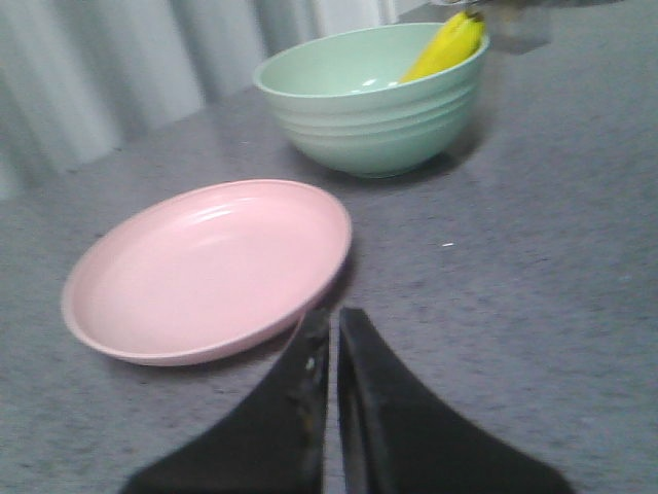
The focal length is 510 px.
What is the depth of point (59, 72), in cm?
57.7
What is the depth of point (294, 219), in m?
0.398
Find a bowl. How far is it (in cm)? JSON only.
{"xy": [339, 103], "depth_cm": 35.5}
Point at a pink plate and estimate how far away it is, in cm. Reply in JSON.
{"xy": [222, 265], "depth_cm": 37.1}
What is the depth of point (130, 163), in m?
0.590
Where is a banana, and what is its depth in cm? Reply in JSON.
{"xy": [455, 41], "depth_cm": 40.2}
